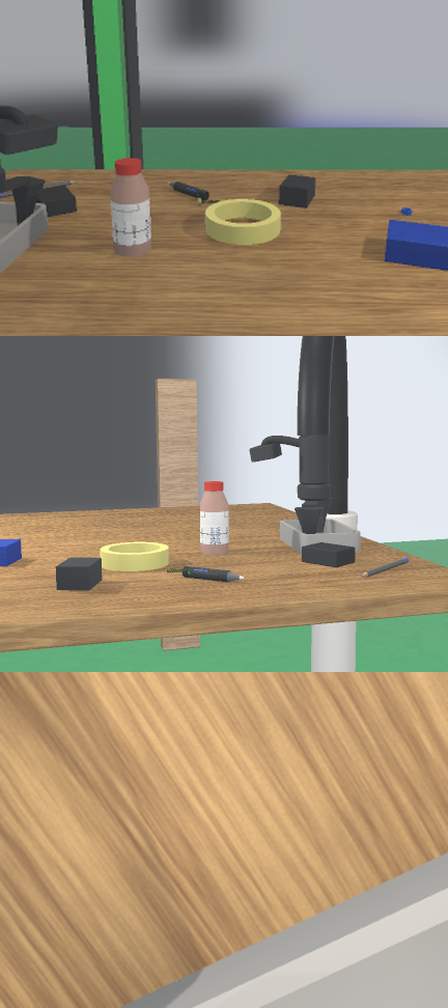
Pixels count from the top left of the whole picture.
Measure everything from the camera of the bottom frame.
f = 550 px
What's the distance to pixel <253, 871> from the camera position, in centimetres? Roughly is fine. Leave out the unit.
14
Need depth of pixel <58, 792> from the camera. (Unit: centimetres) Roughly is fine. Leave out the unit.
15
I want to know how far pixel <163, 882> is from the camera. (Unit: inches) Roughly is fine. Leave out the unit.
6
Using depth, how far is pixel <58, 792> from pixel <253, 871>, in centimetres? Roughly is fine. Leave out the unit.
5
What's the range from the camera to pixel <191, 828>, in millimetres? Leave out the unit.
144
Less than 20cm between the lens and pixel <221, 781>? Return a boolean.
True
